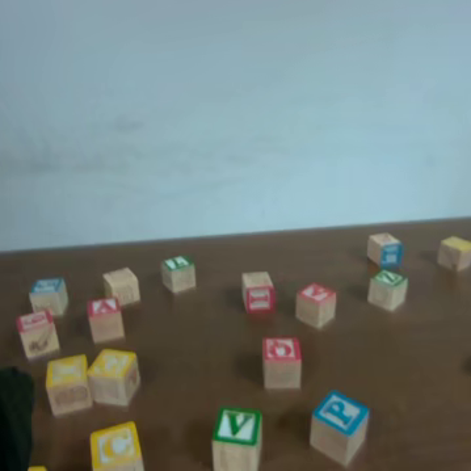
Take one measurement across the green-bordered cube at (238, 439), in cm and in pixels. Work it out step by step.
Actual size ~ 3.2 cm
Endpoints: (213, 439), (261, 439)
Size in pixels = 261 - 213 = 48 px
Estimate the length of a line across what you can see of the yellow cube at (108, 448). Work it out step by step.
Actual size ~ 3.1 cm
Endpoints: (90, 451), (139, 445)
Size in pixels = sqrt((139 - 90)**2 + (451 - 445)**2) = 49 px
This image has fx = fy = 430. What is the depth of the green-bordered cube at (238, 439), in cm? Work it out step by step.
Depth = focal length * actual size / size in pixels = 430 * 3.2 / 48 = 28.7 cm
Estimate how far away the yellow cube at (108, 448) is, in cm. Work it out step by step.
Depth = focal length * actual size / size in pixels = 430 * 3.1 / 49 = 27.2 cm
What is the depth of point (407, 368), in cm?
38.6
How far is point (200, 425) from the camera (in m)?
0.33
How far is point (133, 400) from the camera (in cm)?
35.5
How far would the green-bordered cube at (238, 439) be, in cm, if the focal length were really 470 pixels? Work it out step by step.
Depth = focal length * actual size / size in pixels = 470 * 3.2 / 48 = 31.3 cm
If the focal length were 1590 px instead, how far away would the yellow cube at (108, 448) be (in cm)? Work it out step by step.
Depth = focal length * actual size / size in pixels = 1590 * 3.1 / 49 = 100.6 cm
